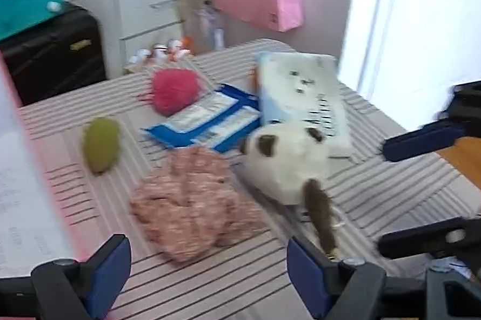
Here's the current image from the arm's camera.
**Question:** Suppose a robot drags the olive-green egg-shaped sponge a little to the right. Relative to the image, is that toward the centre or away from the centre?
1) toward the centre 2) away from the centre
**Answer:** 1)

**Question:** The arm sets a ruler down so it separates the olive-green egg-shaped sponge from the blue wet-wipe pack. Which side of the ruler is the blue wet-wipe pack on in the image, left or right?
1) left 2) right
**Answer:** 2)

